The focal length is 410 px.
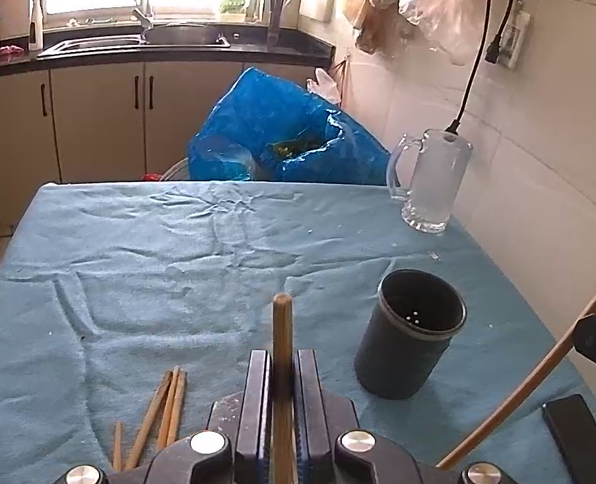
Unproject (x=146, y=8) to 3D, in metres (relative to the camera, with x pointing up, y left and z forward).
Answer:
(1.053, 0.662, 1.506)

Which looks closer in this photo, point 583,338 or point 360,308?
point 583,338

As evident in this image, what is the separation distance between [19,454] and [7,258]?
275mm

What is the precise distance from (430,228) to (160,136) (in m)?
1.188

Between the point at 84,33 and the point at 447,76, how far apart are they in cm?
164.0

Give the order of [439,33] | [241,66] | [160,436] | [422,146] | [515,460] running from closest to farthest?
[160,436], [515,460], [422,146], [439,33], [241,66]

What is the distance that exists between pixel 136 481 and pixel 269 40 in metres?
1.865

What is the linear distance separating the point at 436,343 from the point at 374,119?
997mm

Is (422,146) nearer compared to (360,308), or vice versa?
(360,308)

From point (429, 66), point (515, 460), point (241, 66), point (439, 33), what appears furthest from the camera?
point (241, 66)

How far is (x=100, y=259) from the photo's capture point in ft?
1.478

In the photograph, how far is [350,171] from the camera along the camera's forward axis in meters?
0.783

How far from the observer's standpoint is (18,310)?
1.164 feet

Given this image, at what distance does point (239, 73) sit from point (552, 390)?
4.629 feet

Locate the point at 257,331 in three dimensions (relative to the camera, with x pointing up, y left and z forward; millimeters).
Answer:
(-91, 41, 404)

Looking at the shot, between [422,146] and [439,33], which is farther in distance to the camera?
[439,33]

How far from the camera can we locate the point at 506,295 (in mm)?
528

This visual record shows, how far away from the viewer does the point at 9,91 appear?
1.167 meters

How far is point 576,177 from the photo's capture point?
1.746 feet

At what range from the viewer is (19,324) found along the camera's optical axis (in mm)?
342

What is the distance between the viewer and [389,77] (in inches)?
42.72

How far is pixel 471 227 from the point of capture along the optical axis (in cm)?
79.8

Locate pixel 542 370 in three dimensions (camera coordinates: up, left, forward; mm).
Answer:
(-59, -115, 158)
